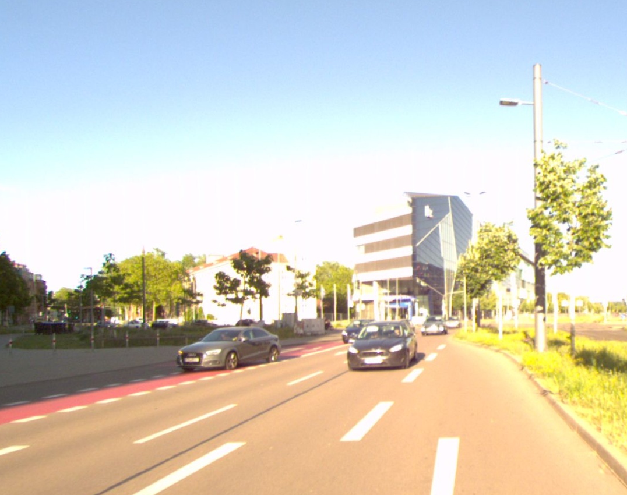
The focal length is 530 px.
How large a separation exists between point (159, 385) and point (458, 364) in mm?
8789

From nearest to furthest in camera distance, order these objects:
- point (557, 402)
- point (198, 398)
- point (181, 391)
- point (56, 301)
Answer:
1. point (557, 402)
2. point (198, 398)
3. point (181, 391)
4. point (56, 301)

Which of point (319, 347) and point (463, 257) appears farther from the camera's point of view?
point (463, 257)

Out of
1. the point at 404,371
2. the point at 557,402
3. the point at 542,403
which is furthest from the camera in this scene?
the point at 404,371

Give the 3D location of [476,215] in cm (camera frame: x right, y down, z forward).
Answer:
(1469, -298, 4559)

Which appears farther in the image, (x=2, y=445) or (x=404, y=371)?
(x=404, y=371)

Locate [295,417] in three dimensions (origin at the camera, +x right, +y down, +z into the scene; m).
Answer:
(-0.22, 2.93, 9.29)

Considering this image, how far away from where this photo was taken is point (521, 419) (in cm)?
751

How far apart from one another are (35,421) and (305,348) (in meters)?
19.7

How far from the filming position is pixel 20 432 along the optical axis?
994 centimetres

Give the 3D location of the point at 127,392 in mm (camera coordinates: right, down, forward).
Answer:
(-4386, 3703, 14666)

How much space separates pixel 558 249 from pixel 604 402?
6.15 meters

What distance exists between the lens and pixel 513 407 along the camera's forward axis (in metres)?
8.55

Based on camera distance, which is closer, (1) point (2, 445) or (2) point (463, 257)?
(1) point (2, 445)

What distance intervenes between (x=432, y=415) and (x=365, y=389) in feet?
13.0

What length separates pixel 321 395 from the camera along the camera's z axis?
1188 cm

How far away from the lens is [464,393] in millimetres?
10460

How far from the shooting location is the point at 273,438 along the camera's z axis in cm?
777

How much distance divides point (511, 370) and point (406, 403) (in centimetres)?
562

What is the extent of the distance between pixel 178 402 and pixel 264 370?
22.1 feet

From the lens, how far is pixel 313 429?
811 cm

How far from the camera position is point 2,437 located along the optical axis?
9614 mm

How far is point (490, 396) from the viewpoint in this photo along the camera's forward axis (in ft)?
32.4
